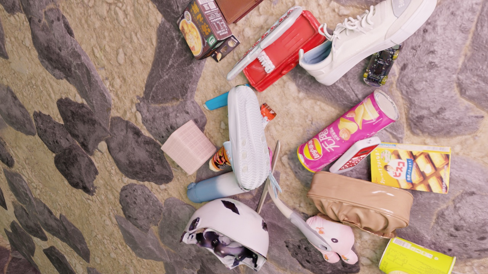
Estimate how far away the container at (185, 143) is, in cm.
95.3
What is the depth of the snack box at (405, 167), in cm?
68.6
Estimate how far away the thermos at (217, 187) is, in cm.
97.6
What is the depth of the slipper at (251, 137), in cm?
79.8
